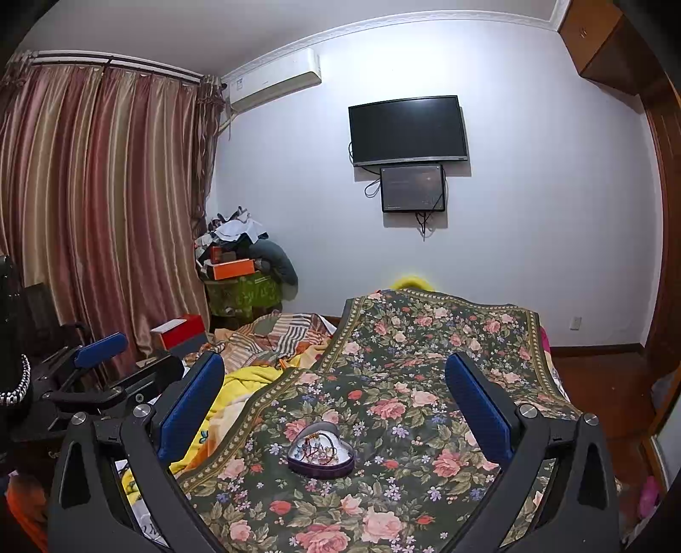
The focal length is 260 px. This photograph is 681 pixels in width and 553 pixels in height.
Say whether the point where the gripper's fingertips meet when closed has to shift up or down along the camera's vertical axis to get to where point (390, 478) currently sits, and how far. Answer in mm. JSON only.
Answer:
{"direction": "down", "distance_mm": 257}

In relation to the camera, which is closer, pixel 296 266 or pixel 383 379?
pixel 383 379

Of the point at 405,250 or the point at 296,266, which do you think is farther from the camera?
the point at 296,266

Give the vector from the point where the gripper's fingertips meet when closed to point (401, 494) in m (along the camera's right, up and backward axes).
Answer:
(0.098, -0.265, -0.144)

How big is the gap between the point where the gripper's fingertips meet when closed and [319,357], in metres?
0.703

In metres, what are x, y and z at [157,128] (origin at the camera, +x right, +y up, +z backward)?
(-1.416, 1.243, -1.516)

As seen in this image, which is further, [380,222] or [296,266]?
[296,266]

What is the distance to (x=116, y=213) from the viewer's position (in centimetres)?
132.3

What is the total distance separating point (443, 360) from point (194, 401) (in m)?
0.680

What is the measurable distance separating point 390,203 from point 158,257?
1679 mm

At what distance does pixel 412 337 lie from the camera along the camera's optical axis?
0.844m

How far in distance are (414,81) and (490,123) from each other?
0.581 metres

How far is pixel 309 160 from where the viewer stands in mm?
1798

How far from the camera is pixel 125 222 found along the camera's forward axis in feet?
4.563

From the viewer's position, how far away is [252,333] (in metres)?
1.305

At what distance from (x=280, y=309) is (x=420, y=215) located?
4.354ft

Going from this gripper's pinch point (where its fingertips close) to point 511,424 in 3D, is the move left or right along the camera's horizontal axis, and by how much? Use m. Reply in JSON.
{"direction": "right", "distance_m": 0.060}

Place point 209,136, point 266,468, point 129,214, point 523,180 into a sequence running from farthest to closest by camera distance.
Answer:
point 209,136, point 129,214, point 523,180, point 266,468

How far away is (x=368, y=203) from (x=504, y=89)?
1303 mm

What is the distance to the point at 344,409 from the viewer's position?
46.2cm

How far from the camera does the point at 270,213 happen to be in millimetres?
2031

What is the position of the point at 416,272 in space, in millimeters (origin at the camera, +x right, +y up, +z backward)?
(553, 60, -1673)

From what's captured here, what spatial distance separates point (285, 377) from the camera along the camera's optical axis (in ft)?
2.006

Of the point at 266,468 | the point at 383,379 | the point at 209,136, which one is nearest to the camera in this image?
the point at 266,468

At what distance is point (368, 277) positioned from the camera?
1824 millimetres

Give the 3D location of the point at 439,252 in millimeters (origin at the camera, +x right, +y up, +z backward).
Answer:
(687, 183, -1575)

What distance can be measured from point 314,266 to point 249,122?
1428 millimetres
